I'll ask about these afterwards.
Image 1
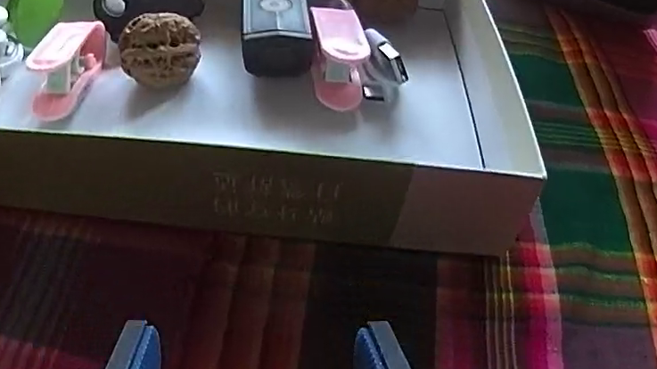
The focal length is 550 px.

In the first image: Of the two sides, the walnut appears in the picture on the left.
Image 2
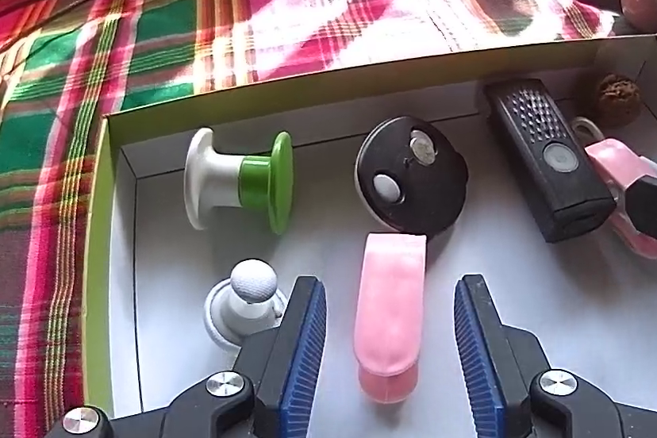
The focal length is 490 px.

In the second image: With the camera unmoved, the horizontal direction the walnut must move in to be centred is left.
